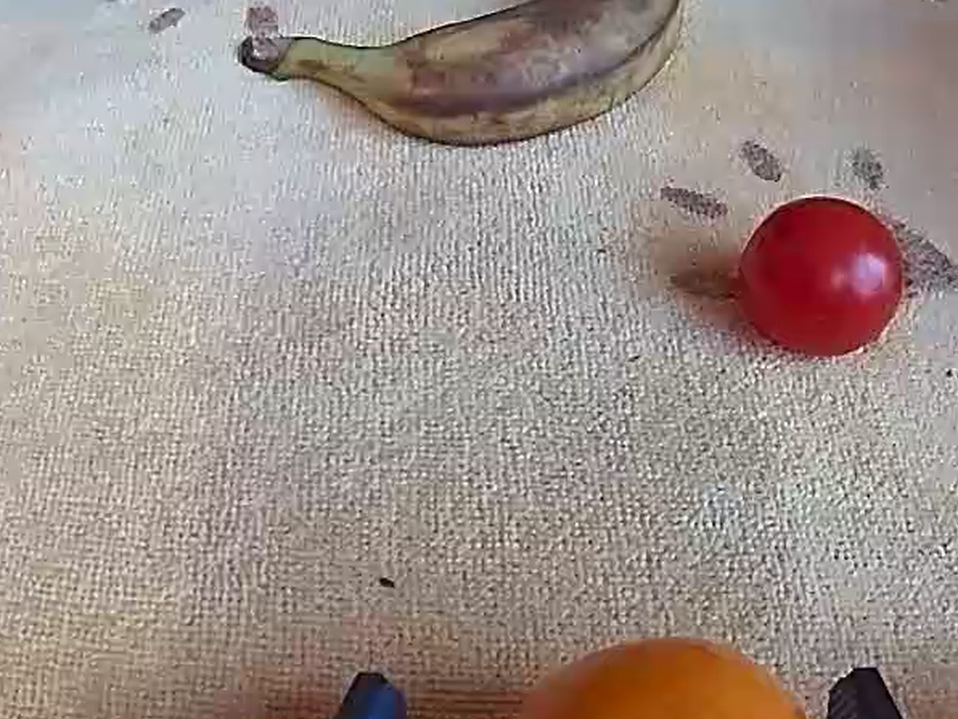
[request] Switching this landscape shot to portrait by rotating it 90 degrees to the left, is the spotted banana below or above the red tomato at (818,277)?
[reply] below
[request] Cutting the print down the middle and keeping only the left piece, would you still have most of the yellow towel at (63,504)?
[reply] yes
[request] A guess about which side of the red tomato at (818,277) the spotted banana is on turned out correct. Which side was guessed, right or left?
[reply] left
[request] If the photo were rotated 90 degrees clockwise, which would be further right: the spotted banana or the red tomato at (818,277)?
[reply] the spotted banana
